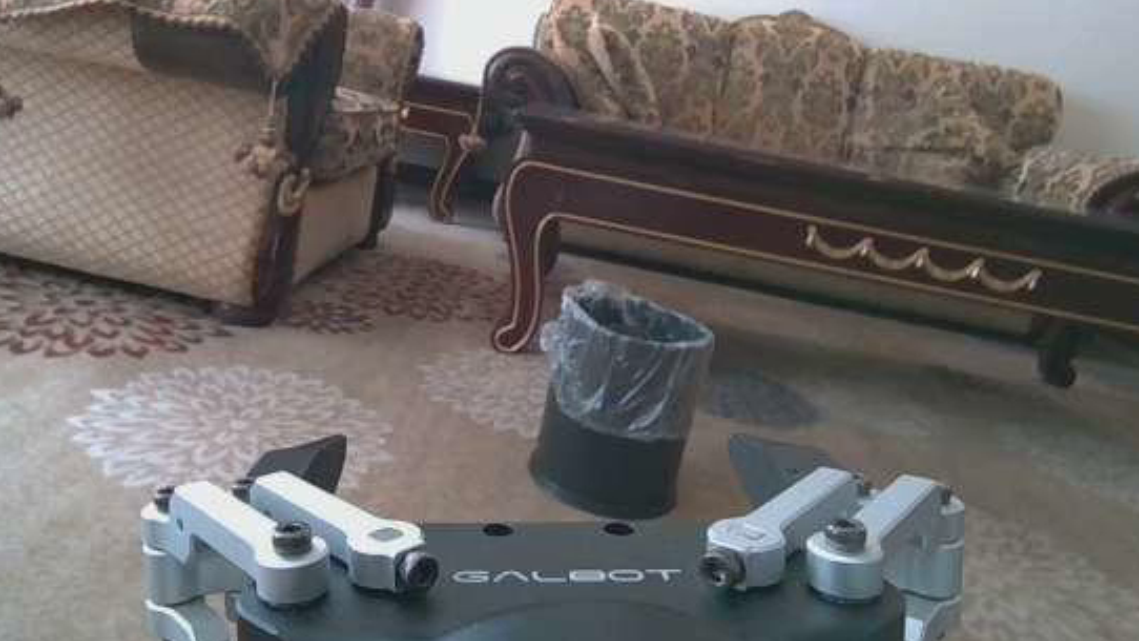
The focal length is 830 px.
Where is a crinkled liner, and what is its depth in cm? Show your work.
Location: (627, 356)
Endpoints: (541, 337), (699, 390)
Size in pixels = sqrt((699 - 541)^2 + (390 - 337)^2) = 167 px
Actual size: about 23.9 cm
Depth = focal length * actual size / size in pixels = 830 * 23.9 / 167 = 118.8 cm
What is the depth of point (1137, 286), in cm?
159.3
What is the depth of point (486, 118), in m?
2.972
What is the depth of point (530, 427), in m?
1.410
